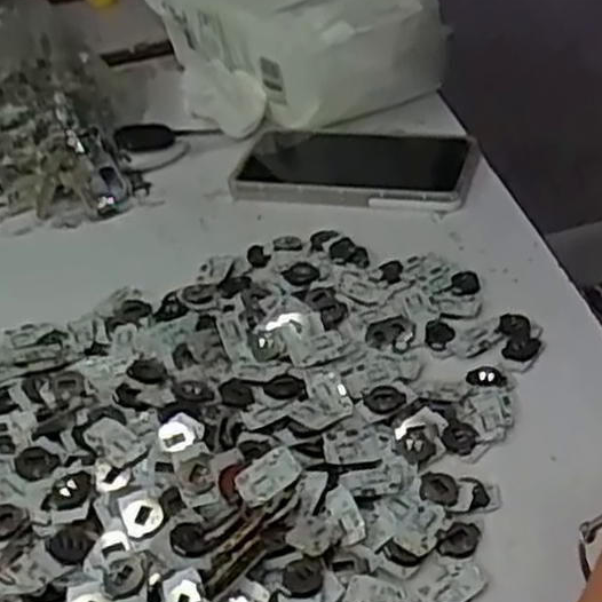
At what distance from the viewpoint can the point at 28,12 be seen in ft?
2.64

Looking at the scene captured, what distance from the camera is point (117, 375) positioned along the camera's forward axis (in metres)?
0.48

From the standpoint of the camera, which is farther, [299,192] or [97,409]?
[299,192]

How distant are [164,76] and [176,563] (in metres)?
0.57

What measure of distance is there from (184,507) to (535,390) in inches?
7.92

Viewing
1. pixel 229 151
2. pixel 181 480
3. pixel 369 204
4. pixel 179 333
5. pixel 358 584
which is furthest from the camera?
pixel 229 151

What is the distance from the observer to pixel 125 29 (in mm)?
911

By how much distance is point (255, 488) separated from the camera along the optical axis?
40.0 centimetres

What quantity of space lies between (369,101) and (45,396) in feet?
1.11

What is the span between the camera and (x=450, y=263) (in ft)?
1.73

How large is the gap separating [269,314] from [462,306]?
0.11 meters

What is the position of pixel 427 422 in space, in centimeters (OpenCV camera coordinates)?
(6.3, 6.1, 42.5)

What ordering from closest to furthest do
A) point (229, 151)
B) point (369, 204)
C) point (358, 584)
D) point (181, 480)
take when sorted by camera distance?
point (358, 584), point (181, 480), point (369, 204), point (229, 151)

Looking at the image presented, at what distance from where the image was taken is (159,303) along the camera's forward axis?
536mm

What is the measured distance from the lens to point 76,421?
44.7 centimetres

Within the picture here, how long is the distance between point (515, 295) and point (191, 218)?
0.764 ft

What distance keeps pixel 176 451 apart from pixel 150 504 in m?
0.03

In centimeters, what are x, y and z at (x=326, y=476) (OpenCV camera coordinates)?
(1.2, 8.3, 39.9)

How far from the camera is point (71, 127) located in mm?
686

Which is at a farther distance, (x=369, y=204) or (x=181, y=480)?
(x=369, y=204)

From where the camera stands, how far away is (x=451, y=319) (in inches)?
19.21

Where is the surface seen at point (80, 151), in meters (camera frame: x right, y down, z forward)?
(-0.160, -0.107, 0.685)

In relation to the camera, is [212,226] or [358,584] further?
[212,226]
